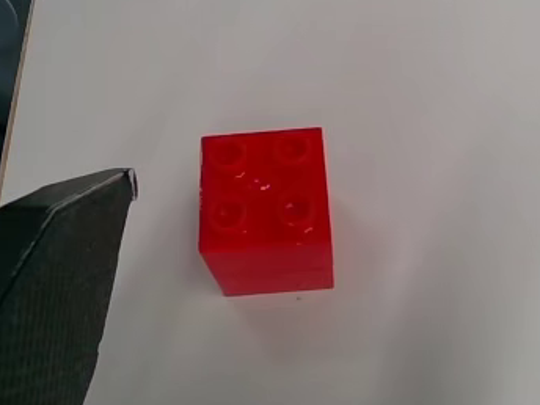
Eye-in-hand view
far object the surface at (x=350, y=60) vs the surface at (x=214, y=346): surface at (x=350, y=60)
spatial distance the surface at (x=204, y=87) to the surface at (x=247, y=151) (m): 0.064
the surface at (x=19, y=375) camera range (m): 0.066
